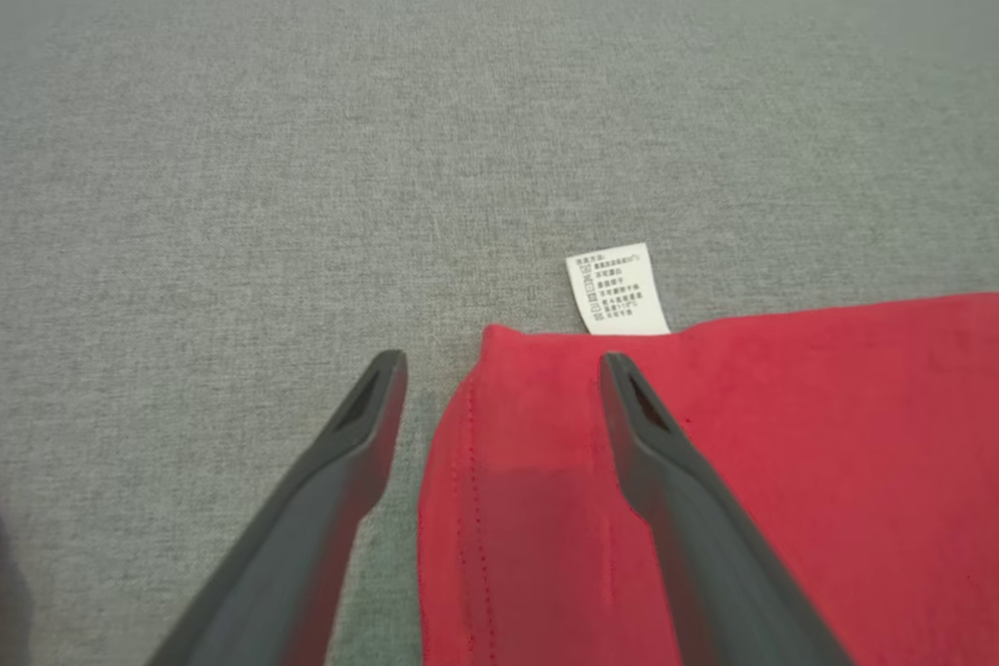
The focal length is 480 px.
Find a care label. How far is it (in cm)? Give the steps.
Location: (615, 288)
Opposite edges: (576, 306), (655, 284)
Apparent size = sqrt((655 - 576)^2 + (306 - 284)^2) = 82 px
True size: about 2.6 cm
Depth = focal length * true size / apparent size = 480 * 2.6 / 82 = 15.2 cm
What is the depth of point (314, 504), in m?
0.070
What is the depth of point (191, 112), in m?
0.170
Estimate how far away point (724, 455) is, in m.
0.132
